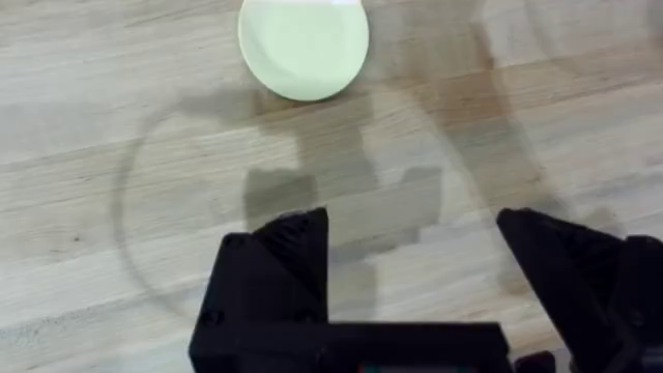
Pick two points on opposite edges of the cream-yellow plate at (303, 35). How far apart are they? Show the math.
Real size: about 11.1 cm
Edges: (241, 50), (367, 50)
Size in the image = 367 - 241 = 126 px
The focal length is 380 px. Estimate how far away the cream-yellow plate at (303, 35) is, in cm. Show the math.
Distance from the camera = focal length * real size / size in the image = 380 * 11.1 / 126 = 33.5 cm
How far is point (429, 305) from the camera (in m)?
0.398
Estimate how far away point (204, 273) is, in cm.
35.6
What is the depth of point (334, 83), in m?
0.343
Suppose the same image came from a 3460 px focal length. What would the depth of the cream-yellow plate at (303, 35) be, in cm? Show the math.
Distance from the camera = focal length * real size / size in the image = 3460 * 11.1 / 126 = 304.8 cm
